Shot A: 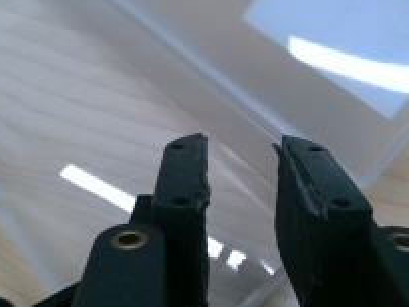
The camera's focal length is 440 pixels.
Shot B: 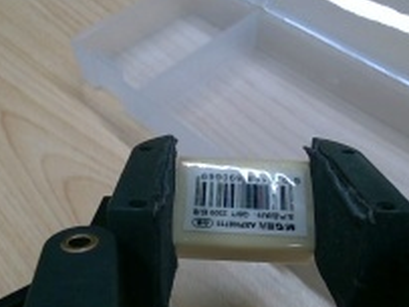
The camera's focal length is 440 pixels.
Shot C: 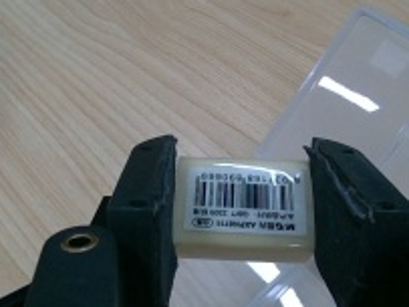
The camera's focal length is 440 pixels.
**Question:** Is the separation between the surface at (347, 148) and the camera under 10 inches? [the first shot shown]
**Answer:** Yes

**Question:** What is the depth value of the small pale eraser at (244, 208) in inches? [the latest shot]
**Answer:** 3.7 inches

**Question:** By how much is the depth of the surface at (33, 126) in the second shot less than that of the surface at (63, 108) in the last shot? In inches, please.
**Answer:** 1.9 inches

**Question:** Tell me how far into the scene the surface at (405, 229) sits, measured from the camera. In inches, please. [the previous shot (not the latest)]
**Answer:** 2.8 inches

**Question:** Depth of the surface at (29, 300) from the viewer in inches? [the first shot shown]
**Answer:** 4.2 inches

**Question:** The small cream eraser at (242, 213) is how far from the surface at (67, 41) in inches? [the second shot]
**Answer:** 5.9 inches

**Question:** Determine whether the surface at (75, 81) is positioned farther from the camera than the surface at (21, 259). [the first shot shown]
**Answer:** Yes

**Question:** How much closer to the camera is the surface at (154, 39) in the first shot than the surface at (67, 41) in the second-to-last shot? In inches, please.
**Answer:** 1.3 inches

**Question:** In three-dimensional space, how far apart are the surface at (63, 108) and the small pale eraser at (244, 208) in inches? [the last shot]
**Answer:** 6.1 inches

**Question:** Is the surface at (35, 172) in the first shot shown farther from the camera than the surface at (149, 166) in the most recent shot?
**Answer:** Yes

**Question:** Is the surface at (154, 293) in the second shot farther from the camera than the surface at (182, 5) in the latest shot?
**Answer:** No

